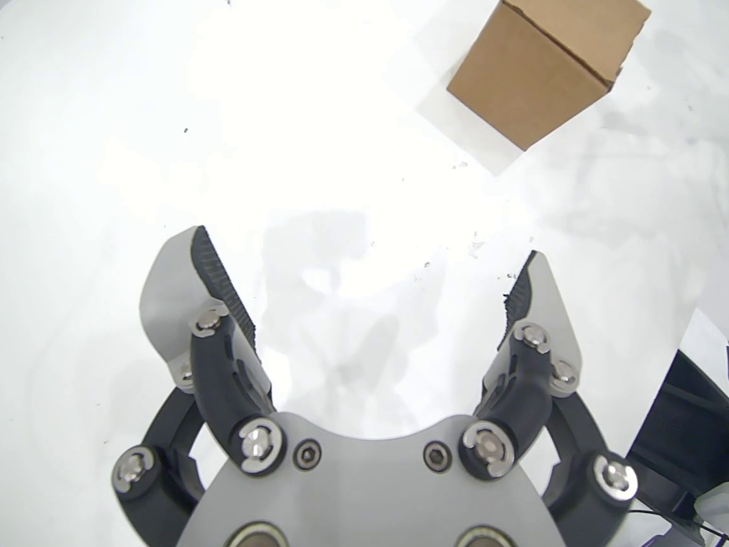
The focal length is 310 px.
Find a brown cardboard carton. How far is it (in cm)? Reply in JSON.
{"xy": [553, 45], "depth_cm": 16.6}
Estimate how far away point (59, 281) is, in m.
0.179
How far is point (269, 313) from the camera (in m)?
0.197
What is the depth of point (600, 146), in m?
0.258
